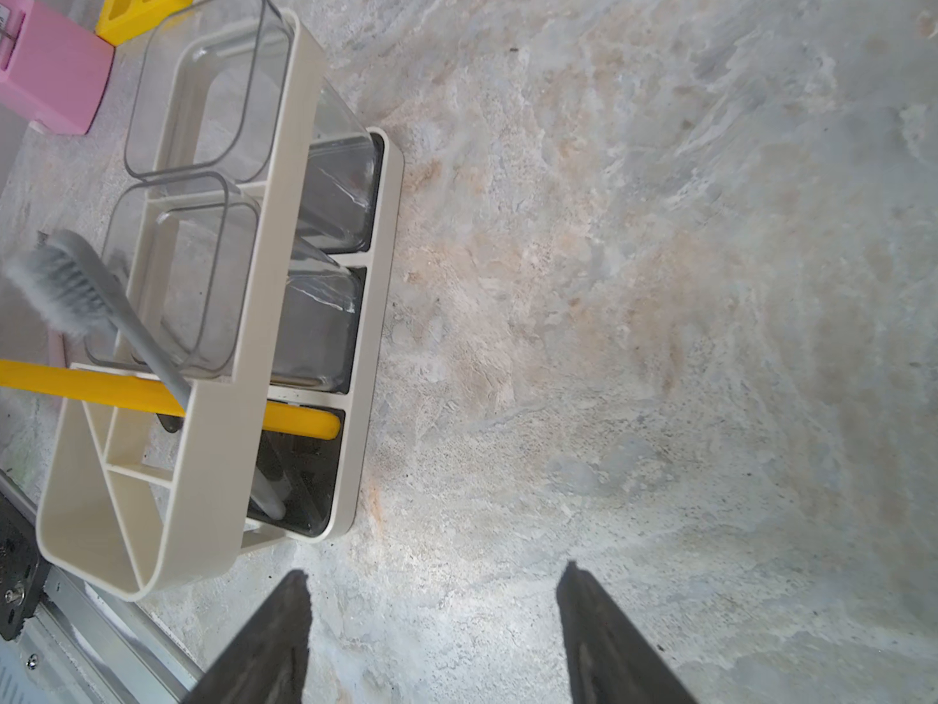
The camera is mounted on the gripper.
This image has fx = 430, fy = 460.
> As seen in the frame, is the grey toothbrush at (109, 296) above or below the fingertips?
The grey toothbrush at (109, 296) appears above the fingertips in the frame.
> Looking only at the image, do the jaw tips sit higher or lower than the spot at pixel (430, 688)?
The jaw tips are higher in the image.
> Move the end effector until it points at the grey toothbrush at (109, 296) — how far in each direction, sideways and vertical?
Go 9.6 centimetres left and 4.3 centimetres up.
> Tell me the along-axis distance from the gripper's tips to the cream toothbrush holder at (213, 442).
6.1 centimetres.
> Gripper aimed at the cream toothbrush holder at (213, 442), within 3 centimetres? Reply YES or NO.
NO
